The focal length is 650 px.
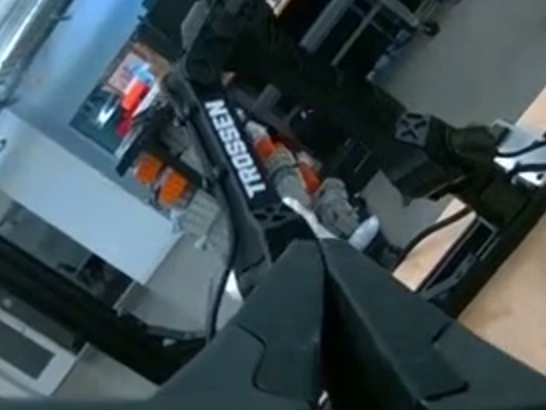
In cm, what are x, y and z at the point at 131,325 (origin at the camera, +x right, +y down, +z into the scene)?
(-15.1, 12.7, 69.4)

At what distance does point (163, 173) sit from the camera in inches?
105.01

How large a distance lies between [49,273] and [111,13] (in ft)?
13.74

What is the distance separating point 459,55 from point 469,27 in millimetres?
250

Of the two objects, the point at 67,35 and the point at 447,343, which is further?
the point at 67,35

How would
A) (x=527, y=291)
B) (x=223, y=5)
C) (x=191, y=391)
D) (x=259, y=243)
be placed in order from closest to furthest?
(x=191, y=391) < (x=259, y=243) < (x=223, y=5) < (x=527, y=291)

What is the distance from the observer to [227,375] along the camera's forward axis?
0.205 ft

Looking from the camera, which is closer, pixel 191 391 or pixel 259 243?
pixel 191 391

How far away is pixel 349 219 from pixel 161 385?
2368 millimetres

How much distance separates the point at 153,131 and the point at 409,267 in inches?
76.03

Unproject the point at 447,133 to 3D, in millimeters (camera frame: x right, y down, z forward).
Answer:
(183, -77, 685)

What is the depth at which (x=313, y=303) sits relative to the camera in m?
0.08

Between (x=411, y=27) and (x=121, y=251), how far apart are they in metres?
2.69

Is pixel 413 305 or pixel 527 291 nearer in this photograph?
pixel 413 305

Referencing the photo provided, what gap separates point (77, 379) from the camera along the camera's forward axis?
17.453ft

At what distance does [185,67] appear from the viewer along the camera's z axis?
0.56 metres

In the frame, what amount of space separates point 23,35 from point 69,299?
420.3 cm

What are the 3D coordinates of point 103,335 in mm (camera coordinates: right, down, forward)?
(-180, 136, 687)

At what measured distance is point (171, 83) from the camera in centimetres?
57.4

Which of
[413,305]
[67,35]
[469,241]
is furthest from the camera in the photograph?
[67,35]

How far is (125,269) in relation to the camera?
5.02 meters

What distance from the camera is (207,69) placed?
564mm

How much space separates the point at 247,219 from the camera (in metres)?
0.53
